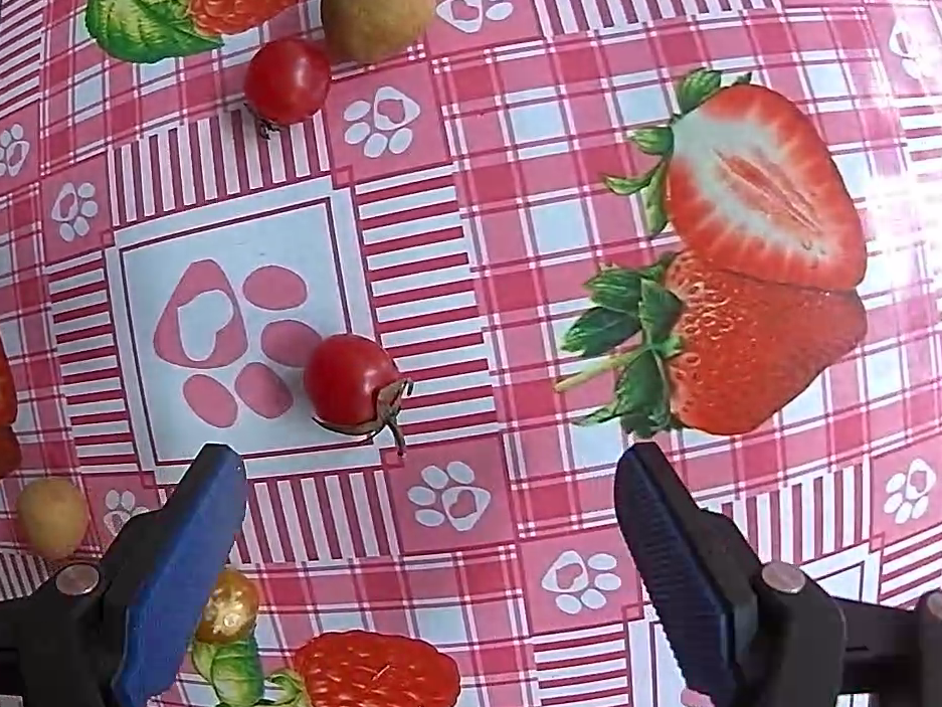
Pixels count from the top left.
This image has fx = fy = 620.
Ranking the objects by how close they appear to the image's bottom edge, closest first, does the red cherry tomato located at (350, 379) rank above the kiwi? Answer: yes
When handing tools across in bottom-to-top image order, which of the kiwi or the red cherry tomato located at (350, 379) passes over last? Answer: the kiwi
